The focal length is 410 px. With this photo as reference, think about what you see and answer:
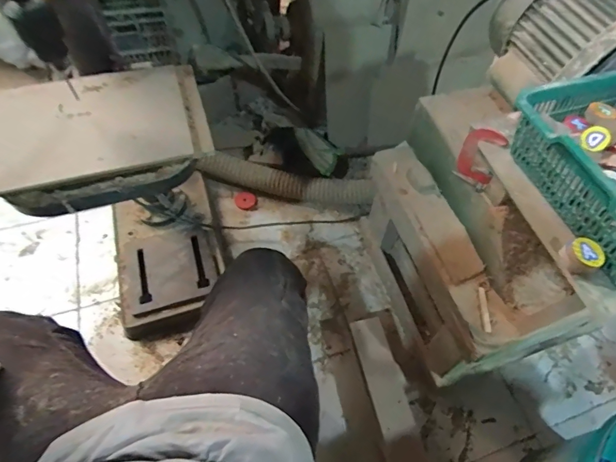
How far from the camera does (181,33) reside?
41.57 inches

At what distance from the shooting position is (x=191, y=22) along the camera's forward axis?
3.613 ft

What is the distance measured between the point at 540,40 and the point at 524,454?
31.36 inches

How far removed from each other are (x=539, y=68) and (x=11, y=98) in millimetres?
765

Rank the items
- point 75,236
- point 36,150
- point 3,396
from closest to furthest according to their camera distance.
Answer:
point 3,396 → point 36,150 → point 75,236

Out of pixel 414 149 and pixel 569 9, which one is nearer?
pixel 569 9

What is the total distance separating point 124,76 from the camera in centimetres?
66.0

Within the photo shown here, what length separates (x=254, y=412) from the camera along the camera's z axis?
48.2 cm

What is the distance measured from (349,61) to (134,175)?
785 millimetres

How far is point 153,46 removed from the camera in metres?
1.174

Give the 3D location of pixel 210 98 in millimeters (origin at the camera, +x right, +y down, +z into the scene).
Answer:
(-297, -405, 1271)

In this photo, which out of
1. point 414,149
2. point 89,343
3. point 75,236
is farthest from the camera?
point 75,236

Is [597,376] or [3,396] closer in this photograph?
[3,396]

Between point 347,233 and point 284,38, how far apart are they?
23.89 inches

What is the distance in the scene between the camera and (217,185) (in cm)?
122.3

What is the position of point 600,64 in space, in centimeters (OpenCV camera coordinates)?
(33.4, -18.9, 44.8)

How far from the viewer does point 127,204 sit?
1.106m

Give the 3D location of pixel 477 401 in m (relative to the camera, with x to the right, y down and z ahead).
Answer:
(0.385, 0.386, 0.904)

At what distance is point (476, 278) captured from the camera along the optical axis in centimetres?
68.9

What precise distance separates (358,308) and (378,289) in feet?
0.241

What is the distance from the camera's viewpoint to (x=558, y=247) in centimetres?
40.6

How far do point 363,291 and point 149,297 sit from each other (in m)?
0.519

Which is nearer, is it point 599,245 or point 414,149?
point 599,245
